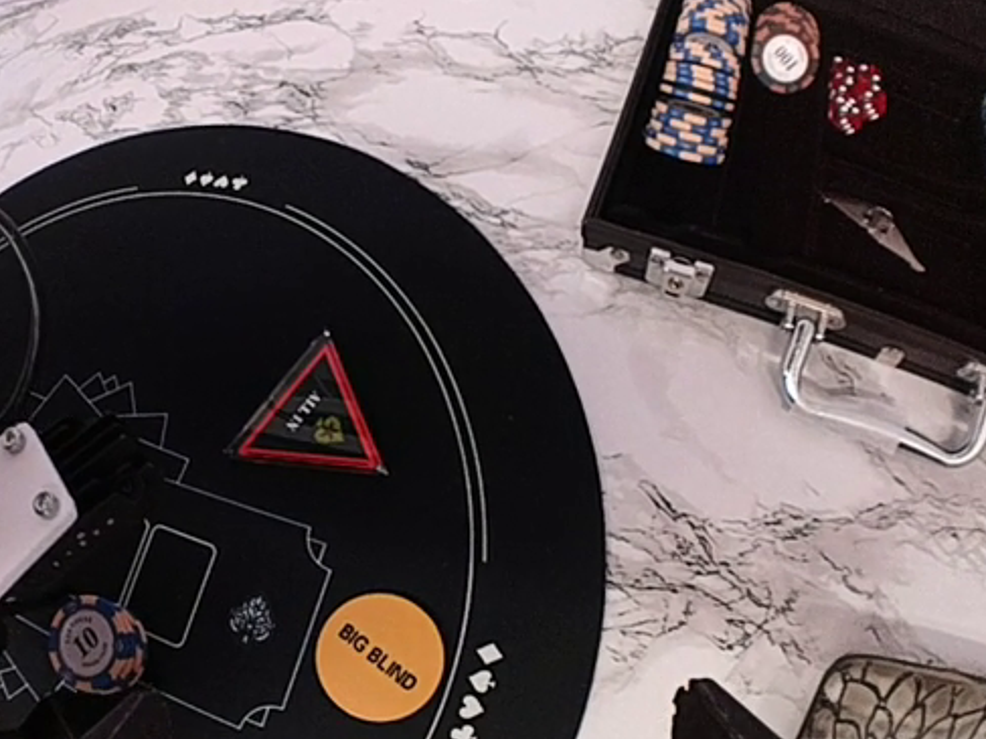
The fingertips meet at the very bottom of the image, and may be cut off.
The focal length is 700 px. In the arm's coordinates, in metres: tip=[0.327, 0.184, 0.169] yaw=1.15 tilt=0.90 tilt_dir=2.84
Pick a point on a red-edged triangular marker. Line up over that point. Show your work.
Red-edged triangular marker: at (308, 424)
Where the gripper would land: (484, 706)
Error right in the image ≈ -0.068 m
Error up in the image ≈ 0.114 m
Image right, in the arm's axes = (cos(yaw), sin(yaw)) = (cos(1.15), sin(1.15)) = (0.408, 0.913)
Image up, in the arm's axes = (-sin(yaw), cos(yaw)) = (-0.913, 0.408)
Move = error right × image right + error up × image up = -0.068 × (0.408, 0.913) + 0.114 × (-0.913, 0.408) = (-0.132, -0.016) m
Target = tip + move = (0.327, 0.184) + (-0.132, -0.016) = (0.195, 0.168) m
Distance to move = √((-0.132)² + (-0.016)²) = 0.133 m
Lined up already (within 0.02 m)? 0.133 ≥ 0.02, so no
